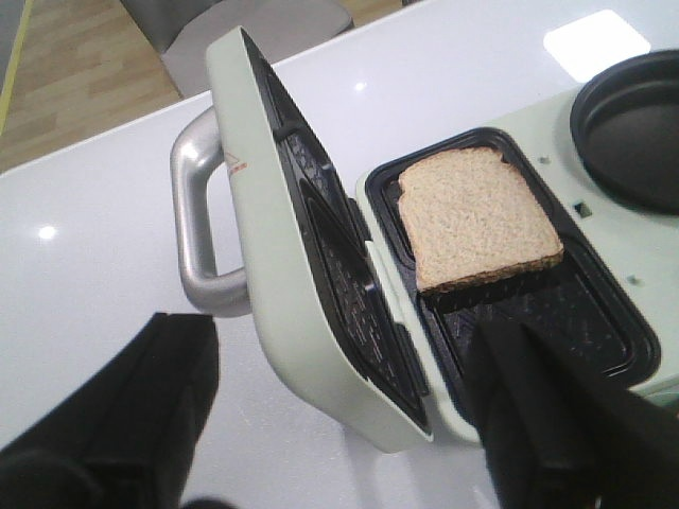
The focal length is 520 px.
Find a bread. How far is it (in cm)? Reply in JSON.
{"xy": [477, 225], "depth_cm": 40.2}
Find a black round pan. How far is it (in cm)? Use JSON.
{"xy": [626, 111], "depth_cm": 44.7}
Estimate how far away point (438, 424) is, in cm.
39.3
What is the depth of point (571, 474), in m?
0.07
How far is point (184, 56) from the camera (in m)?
1.35
